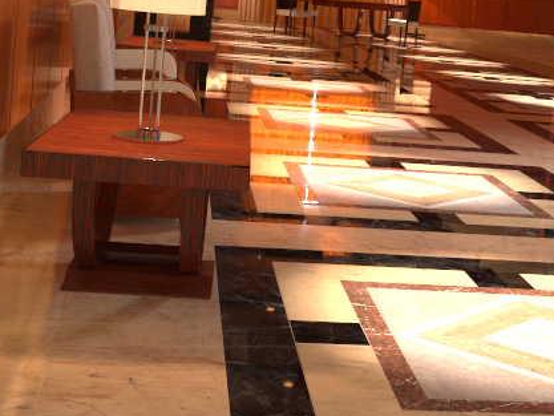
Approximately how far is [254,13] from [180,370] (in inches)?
927

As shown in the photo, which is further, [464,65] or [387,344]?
[464,65]

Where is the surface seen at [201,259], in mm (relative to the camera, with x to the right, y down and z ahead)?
(-275, 186, 4433)

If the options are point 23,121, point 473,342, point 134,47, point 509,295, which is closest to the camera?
point 473,342

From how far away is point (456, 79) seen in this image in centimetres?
1499

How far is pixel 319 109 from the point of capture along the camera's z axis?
10317mm

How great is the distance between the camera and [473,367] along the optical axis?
3717mm

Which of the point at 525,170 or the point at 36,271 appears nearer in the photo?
the point at 36,271

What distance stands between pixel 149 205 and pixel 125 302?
3.87 feet

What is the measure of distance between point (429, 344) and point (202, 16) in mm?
11790

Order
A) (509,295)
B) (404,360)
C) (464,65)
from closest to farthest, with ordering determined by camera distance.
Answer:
(404,360), (509,295), (464,65)

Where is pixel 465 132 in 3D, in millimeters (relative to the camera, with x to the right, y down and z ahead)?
(1542, -612, 9560)

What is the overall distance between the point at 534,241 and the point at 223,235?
1504mm

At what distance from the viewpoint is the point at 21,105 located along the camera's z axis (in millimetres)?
6206

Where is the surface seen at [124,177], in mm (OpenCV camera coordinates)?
(-486, -101, 3833)

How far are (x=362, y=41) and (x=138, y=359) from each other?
1883 centimetres

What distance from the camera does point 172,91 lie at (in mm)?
5243

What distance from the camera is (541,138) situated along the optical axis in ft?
31.3

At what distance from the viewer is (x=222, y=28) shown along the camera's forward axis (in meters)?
22.4

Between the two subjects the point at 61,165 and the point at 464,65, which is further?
the point at 464,65

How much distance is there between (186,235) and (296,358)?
2.12 ft

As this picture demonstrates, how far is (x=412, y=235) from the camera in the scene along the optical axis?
217 inches

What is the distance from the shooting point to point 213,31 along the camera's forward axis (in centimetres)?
2125
